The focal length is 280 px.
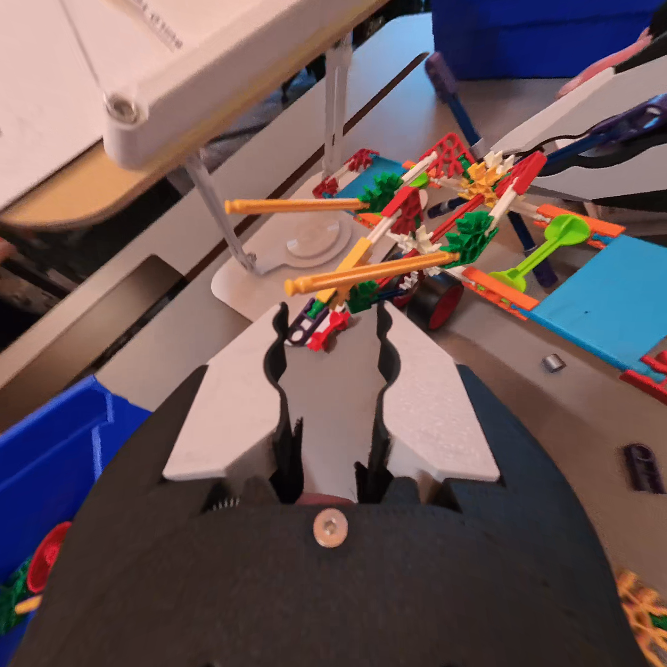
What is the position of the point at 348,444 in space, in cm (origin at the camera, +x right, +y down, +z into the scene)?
(1.1, 7.9, 20.0)

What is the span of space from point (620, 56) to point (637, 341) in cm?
16.2

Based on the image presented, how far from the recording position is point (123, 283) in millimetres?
380

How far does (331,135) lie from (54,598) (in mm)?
334

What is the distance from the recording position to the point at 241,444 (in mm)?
67

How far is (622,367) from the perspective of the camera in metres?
0.103

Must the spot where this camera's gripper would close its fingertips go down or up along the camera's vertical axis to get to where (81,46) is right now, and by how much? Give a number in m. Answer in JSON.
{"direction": "up", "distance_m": 0.116}

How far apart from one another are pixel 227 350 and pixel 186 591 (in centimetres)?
6.8

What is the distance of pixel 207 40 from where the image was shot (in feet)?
0.414

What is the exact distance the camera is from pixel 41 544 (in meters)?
0.198

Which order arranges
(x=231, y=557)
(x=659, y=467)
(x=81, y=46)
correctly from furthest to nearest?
(x=659, y=467) > (x=81, y=46) > (x=231, y=557)

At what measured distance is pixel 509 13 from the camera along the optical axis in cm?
31.4

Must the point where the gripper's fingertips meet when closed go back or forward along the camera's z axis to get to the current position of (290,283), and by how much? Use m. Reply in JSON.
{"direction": "back", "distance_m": 0.044}

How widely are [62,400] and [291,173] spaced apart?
0.371 metres

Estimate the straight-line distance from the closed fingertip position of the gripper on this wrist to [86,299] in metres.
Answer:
0.414

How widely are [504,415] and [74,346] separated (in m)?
0.448

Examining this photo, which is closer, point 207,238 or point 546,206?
point 546,206

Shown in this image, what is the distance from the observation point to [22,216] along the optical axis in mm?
123

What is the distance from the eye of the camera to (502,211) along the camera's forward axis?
0.459 ft

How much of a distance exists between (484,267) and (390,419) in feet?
0.711

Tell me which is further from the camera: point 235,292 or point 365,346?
point 235,292

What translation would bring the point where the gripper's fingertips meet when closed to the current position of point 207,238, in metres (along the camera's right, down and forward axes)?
(-0.170, -0.112, 0.225)

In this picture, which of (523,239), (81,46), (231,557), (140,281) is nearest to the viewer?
(231,557)

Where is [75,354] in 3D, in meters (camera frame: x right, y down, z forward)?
(-0.307, 0.025, 0.333)

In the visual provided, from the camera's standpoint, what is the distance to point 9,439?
152mm

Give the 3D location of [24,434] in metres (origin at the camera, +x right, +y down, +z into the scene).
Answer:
(-0.170, 0.056, 0.154)

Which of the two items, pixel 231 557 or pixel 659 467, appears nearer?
pixel 231 557
